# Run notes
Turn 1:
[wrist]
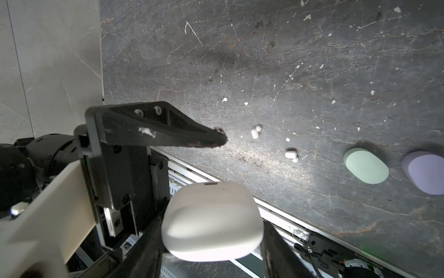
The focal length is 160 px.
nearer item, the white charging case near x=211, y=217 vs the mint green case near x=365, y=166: white charging case
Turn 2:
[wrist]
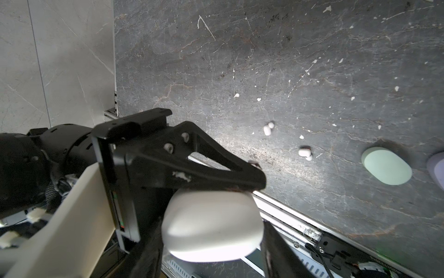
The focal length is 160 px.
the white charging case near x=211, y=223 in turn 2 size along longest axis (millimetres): 58
